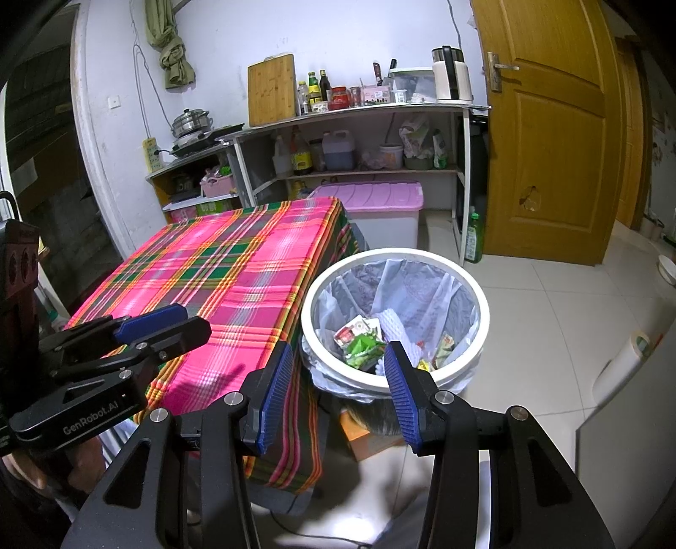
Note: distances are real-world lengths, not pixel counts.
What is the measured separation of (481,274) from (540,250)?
1.317 feet

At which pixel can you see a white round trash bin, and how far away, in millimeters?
[482, 296], 308 millimeters

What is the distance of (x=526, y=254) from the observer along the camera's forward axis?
3.489 feet

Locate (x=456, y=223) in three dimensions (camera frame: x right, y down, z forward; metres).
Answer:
(0.675, -0.342, 1.325)

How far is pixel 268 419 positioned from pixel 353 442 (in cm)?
47.3

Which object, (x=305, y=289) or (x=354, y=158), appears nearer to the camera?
(x=305, y=289)

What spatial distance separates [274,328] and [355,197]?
0.945 metres

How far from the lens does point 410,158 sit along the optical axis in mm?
1144

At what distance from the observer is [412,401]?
0.075 meters

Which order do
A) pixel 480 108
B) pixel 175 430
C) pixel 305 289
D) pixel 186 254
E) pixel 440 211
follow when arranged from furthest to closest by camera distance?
pixel 440 211
pixel 480 108
pixel 186 254
pixel 305 289
pixel 175 430

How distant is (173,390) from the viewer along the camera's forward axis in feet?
0.725

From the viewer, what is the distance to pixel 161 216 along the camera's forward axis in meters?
1.389

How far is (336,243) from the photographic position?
1.750ft

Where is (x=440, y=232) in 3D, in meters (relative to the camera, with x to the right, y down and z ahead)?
(0.601, -0.302, 1.407)

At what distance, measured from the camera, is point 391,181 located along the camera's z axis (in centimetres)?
124.0

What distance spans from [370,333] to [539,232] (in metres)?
1.179

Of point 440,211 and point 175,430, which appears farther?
point 440,211

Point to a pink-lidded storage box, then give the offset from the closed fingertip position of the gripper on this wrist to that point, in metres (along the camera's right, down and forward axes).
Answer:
(380, 199), offset (0.188, -0.398, 0.927)

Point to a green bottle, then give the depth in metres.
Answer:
[474,239], 1.055 metres

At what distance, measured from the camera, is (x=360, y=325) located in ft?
1.238
